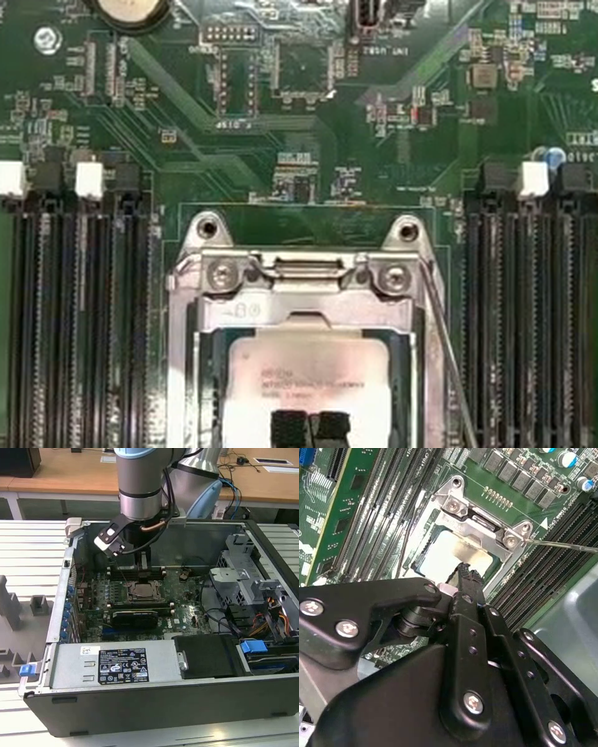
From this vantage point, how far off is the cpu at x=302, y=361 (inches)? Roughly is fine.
~8 inches.
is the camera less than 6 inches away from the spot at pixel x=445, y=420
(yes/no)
No.
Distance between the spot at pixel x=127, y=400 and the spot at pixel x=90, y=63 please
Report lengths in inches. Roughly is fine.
~4 inches.
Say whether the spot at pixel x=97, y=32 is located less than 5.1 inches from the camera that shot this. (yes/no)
No.
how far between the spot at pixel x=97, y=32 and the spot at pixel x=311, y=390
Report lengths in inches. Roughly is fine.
~5 inches.
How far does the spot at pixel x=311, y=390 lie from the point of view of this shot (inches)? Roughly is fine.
~8 inches.
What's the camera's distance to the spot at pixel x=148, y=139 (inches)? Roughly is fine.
~8 inches.
